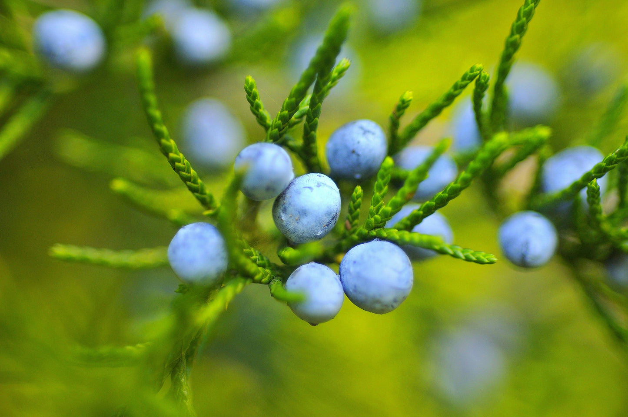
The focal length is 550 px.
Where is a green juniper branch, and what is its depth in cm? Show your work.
Pixel: (164, 134)
Edges: (138, 52), (208, 209)
Apparent span = √((208 - 138)² + (209 - 52)²) = 172 px
Actual span ≈ 1.3 cm
Depth = focal length × actual span / apparent span = 550 × 1.3 / 172 = 4.2 cm
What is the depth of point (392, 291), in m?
0.042
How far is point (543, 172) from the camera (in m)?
0.058
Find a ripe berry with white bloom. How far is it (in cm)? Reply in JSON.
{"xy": [376, 276], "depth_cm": 4.2}
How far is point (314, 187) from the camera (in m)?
0.045
